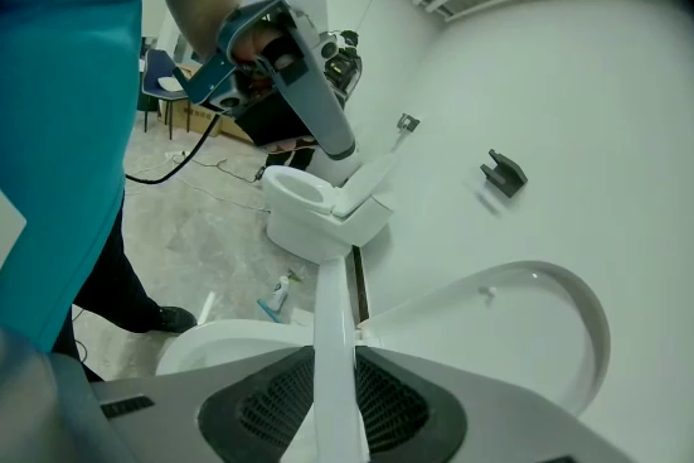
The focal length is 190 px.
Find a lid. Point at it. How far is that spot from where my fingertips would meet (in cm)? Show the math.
Where the fingertips would meet: pixel (324, 342), depth ≈ 10.7 cm
Lid: pixel (368, 175), depth ≈ 101.9 cm
Ahead = object depth − fingertip depth = 101.9 − 10.7 = 91.2 cm
Right of the fingertips ≈ 19.0 cm
Down from the fingertips ≈ -48.9 cm
Distance = √(ahead² + right² + down²) = √(91.2² + 19.0² + (-48.9)²) = 105.2 cm
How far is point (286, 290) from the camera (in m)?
0.99
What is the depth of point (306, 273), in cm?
120.8
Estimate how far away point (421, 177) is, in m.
1.09
